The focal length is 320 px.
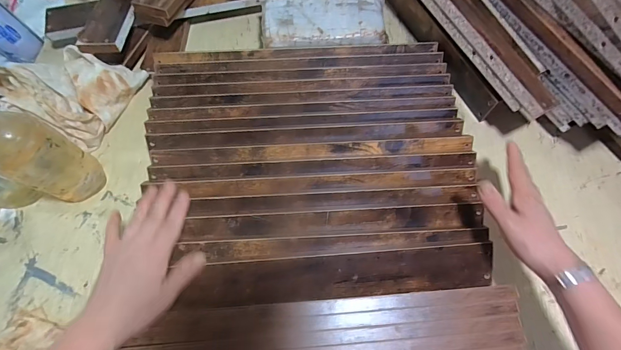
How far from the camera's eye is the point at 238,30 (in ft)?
2.00

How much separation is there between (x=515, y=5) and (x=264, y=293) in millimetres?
542

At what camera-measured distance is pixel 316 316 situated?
36.3 centimetres

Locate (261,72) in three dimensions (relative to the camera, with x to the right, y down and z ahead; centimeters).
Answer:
(-7.9, -16.5, 51.3)

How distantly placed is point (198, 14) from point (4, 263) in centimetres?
48.8

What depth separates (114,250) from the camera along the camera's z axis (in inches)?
14.07

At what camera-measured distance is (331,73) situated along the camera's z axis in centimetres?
51.0

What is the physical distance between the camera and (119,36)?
494 millimetres

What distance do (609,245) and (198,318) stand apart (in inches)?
22.54

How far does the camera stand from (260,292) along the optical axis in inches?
16.05

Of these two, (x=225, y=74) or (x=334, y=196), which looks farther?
(x=225, y=74)

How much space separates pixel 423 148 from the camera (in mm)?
470

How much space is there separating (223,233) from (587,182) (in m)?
0.57

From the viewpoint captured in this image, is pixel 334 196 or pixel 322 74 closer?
pixel 334 196

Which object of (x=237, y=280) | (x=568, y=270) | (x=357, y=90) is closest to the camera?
(x=568, y=270)

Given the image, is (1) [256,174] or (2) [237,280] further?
(1) [256,174]

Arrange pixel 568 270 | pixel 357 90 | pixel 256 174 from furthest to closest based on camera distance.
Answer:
1. pixel 357 90
2. pixel 256 174
3. pixel 568 270

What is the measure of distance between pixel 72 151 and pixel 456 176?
1.700 ft

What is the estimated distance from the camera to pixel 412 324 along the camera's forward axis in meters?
0.36

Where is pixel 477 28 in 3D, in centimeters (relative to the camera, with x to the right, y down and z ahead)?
(25.0, -21.9, 47.7)

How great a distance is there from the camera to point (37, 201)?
1.566 feet

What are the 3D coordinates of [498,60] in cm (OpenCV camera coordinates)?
(27.1, -16.5, 45.9)

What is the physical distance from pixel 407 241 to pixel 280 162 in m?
0.20
